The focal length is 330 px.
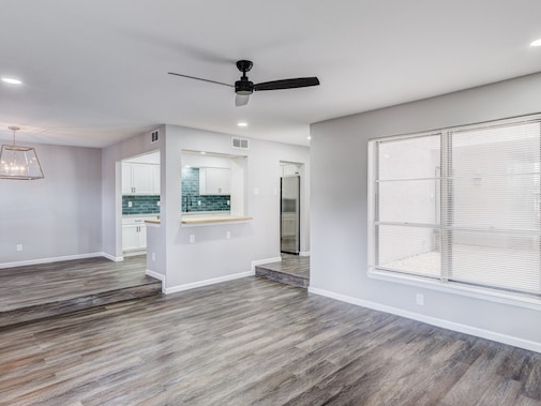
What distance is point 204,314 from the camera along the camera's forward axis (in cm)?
416

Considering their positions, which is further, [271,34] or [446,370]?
[446,370]

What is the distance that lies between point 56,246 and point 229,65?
5.98 m

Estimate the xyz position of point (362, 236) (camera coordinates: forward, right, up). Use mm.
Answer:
(4411, 1206, -435)

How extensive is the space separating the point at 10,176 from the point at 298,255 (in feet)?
18.1

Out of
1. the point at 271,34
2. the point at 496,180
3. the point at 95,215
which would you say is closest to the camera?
the point at 271,34

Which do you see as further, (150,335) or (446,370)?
(150,335)

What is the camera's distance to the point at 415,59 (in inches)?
107

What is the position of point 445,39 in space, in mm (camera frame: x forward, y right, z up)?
(2389, 1240, 1167)

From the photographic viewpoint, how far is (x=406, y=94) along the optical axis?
364cm

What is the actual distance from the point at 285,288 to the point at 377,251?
5.46 ft

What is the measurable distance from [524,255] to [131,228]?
22.7 feet

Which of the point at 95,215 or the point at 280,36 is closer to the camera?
the point at 280,36

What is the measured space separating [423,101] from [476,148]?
2.53 ft

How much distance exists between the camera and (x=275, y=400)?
242 cm

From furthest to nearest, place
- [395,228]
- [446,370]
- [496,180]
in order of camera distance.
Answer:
[395,228] > [496,180] > [446,370]

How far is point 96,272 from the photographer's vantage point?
18.6 feet

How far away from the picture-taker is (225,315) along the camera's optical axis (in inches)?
163

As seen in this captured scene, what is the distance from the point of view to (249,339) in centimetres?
345

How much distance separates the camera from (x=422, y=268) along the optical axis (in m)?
4.01

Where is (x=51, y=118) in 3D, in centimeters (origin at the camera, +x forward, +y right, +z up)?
(452, -301, 117)

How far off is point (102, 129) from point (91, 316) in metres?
2.86

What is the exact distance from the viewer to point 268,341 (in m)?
3.39
